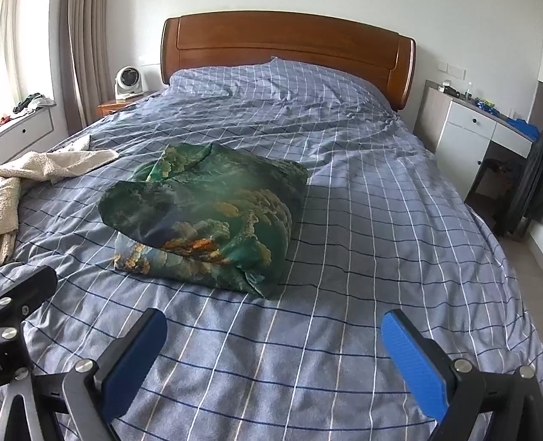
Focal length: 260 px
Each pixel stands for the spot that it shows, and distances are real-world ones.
straight-line distance the point at (354, 222) to the point at (271, 103): 37 inches.
straight-line distance the point at (308, 332) to the point at (333, 242): 8 inches.
straight-line distance the point at (328, 111) to the point at (452, 340): 46 inches.
nearer the camera, the point at (452, 340) or the point at (271, 103): The point at (452, 340).
estimated depth of the point at (328, 111): 48 inches.
the point at (333, 242) range from camera: 19 inches.
